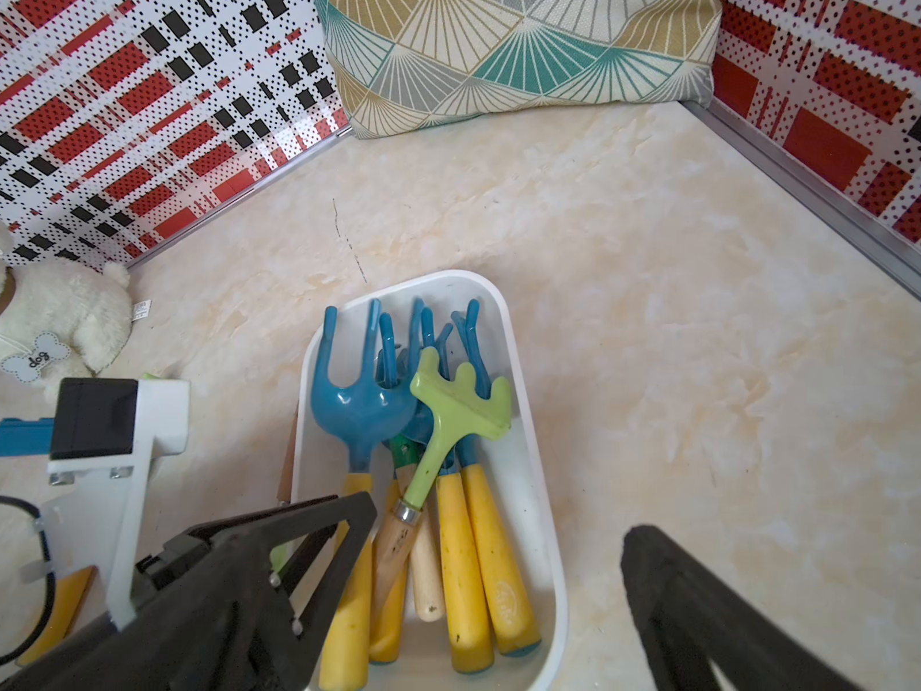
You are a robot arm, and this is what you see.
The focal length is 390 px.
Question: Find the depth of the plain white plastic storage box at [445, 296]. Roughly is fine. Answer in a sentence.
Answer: It's roughly 0.30 metres from the lens.

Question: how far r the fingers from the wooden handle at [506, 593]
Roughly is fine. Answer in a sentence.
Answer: I'd put it at 0.17 metres.

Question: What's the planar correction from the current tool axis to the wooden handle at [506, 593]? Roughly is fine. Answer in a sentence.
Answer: Go 0.04 metres right and 0.14 metres down.

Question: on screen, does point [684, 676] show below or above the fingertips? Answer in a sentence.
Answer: In the photo, point [684, 676] is below the fingertips.

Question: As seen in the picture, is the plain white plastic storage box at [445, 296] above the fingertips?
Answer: Yes.

